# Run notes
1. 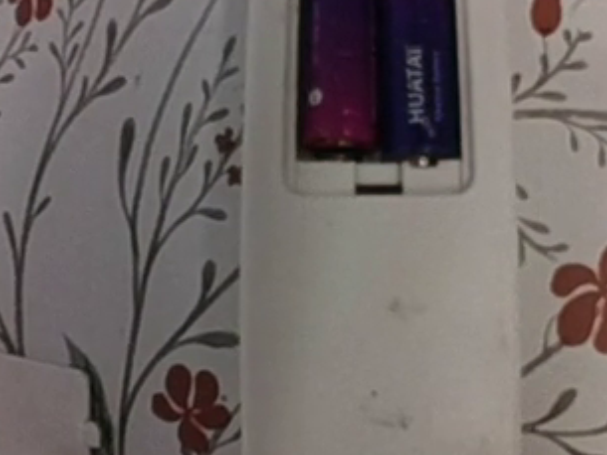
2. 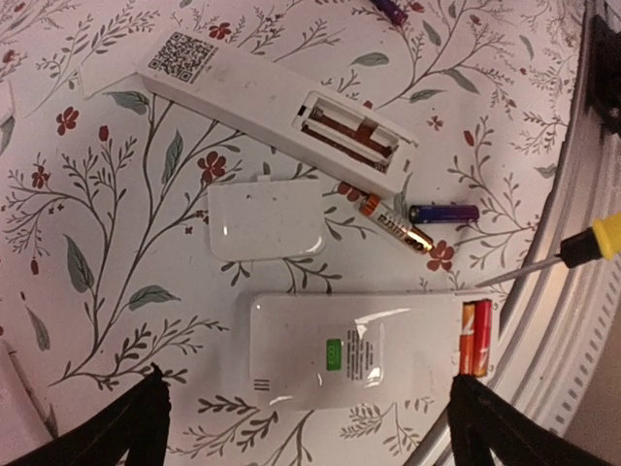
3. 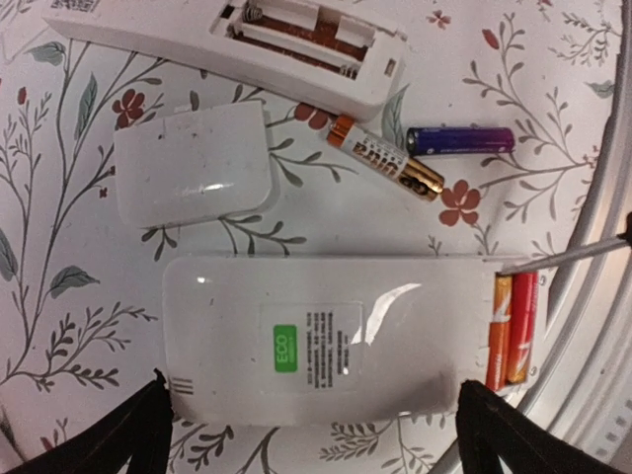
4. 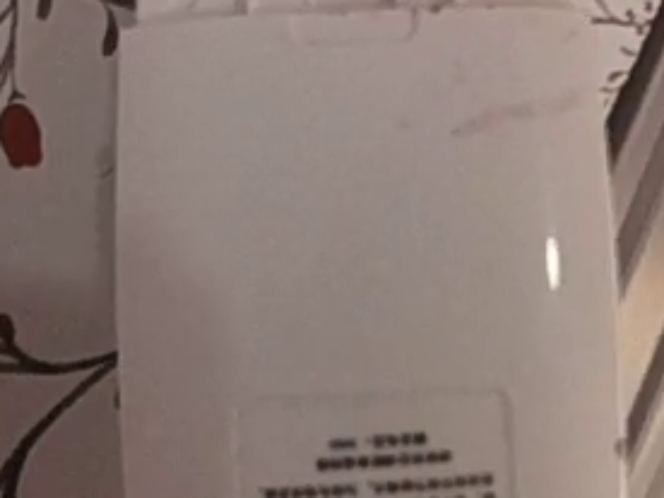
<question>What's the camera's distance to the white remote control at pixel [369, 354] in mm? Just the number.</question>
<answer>84</answer>
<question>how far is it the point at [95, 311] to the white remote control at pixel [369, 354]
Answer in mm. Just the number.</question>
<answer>61</answer>
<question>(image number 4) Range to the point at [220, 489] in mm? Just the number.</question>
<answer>83</answer>
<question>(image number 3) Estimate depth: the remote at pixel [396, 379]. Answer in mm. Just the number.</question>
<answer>99</answer>
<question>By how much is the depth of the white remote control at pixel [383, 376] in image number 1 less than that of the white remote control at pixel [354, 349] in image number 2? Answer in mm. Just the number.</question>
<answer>62</answer>
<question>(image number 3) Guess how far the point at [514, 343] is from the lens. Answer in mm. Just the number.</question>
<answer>104</answer>
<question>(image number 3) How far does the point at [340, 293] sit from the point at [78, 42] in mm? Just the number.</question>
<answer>154</answer>
